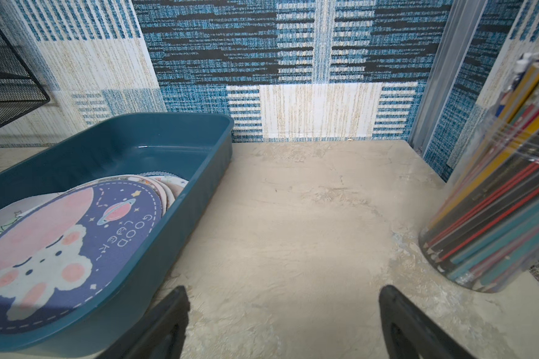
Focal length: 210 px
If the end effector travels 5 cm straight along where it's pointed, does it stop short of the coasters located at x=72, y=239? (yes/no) Yes.
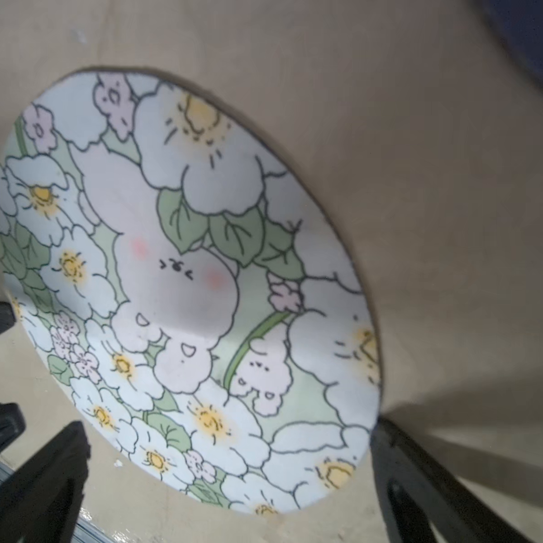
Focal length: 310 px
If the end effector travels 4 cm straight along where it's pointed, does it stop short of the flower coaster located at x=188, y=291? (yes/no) No.
